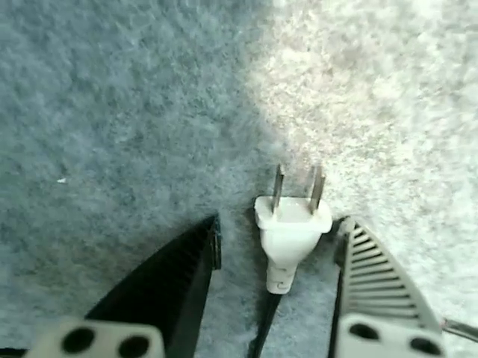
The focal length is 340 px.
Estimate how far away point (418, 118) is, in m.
0.09
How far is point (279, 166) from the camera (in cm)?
10.5
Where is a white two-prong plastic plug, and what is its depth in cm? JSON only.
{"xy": [293, 224], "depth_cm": 10.5}
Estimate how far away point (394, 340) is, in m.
0.07
